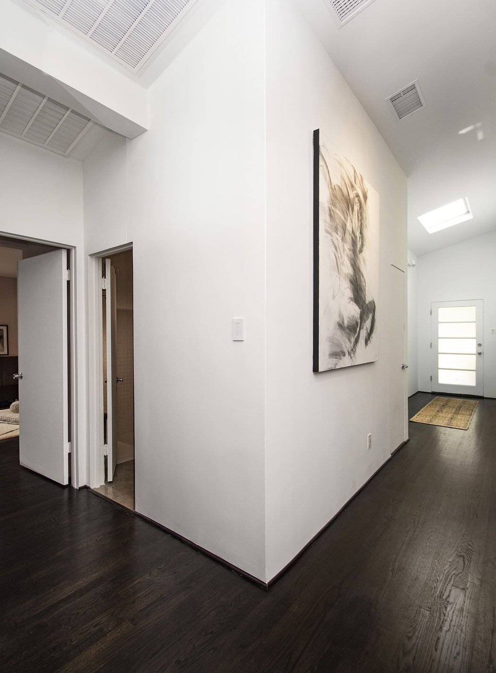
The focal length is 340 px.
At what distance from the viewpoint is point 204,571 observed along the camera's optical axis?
1.88 meters

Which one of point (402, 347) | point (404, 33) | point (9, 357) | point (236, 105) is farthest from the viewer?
point (9, 357)

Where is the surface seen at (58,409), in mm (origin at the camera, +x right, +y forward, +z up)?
(-1690, 3053, -649)

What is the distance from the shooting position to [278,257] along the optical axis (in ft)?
5.91

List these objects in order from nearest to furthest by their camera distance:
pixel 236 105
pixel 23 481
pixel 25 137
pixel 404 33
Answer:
pixel 236 105, pixel 404 33, pixel 25 137, pixel 23 481

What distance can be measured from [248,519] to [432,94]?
11.4ft

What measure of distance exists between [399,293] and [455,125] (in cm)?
168

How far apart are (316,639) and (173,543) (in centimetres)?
101

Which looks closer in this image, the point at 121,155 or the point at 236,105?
the point at 236,105

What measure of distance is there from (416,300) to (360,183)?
6.23m

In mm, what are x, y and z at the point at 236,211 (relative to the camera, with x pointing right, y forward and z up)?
(-63, 1839, 673)

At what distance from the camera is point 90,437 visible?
9.82 feet

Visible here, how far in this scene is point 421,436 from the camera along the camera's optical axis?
4.54m

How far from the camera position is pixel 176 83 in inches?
86.0

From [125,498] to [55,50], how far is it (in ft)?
10.0

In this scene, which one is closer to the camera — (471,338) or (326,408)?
(326,408)

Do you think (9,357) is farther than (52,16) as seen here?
Yes

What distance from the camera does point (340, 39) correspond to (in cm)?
223

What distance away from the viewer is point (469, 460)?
3.63 m

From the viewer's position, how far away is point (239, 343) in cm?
183

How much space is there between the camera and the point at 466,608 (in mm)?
1673

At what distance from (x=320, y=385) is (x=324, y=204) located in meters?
1.15

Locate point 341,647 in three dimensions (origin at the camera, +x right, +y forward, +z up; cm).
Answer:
(40, 144, -131)
